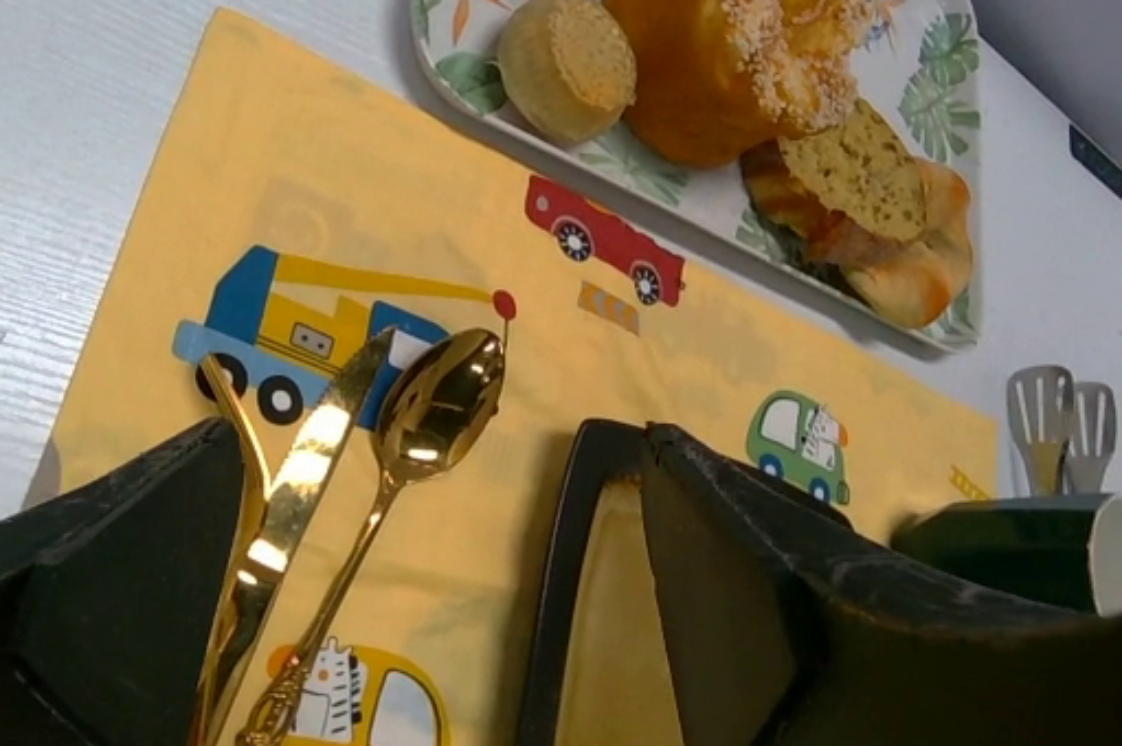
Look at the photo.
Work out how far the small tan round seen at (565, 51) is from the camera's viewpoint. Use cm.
The distance from the camera to the small tan round seen at (565, 51) is 37.0 centimetres.

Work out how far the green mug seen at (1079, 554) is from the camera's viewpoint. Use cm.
The distance from the camera to the green mug seen at (1079, 554) is 40.9 centimetres.

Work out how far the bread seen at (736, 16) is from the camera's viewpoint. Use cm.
The distance from the camera to the bread seen at (736, 16) is 36.8 centimetres.

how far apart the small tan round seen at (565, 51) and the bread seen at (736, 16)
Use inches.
Measured point to point, the small tan round seen at (565, 51) and the bread seen at (736, 16) are 3.0 inches apart.

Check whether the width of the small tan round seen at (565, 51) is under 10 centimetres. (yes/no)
Yes

